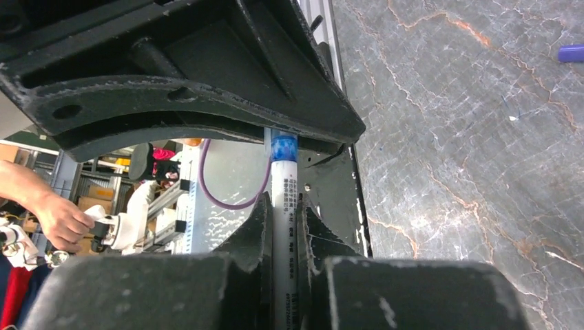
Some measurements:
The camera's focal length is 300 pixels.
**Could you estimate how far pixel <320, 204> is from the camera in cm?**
39.4

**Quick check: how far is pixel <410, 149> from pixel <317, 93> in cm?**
22.0

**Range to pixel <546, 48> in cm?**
24.4

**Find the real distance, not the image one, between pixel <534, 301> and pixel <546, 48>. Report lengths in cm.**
20.0

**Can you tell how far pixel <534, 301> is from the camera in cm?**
21.2

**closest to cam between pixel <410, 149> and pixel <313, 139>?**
pixel <313, 139>

